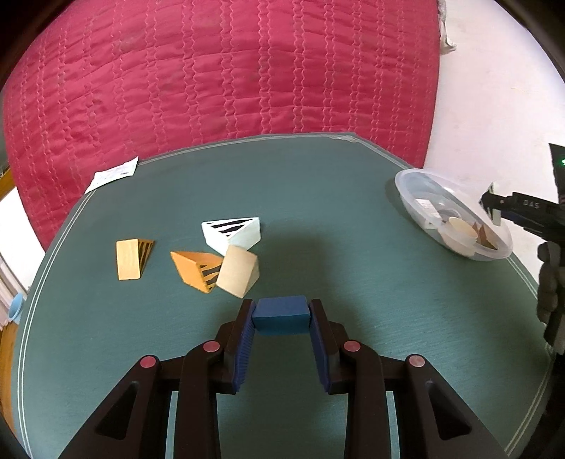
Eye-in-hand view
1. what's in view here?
A dark green table with several wedge-like blocks, a blue block, a clear bowl with pieces in it, a white paper slip, a red quilted cloth behind and black robot grippers.
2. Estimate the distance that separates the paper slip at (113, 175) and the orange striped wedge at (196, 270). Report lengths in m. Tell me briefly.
roughly 0.451 m
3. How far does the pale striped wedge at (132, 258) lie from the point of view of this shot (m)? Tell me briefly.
Somewhere near 0.184 m.
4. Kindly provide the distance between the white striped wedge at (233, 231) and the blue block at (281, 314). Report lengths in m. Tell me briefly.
Straight line: 0.108 m.
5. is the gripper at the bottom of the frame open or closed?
It's closed on a blue block.
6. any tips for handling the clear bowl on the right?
Keep it level so the contents don't spill.
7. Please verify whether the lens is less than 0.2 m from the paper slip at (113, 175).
nope
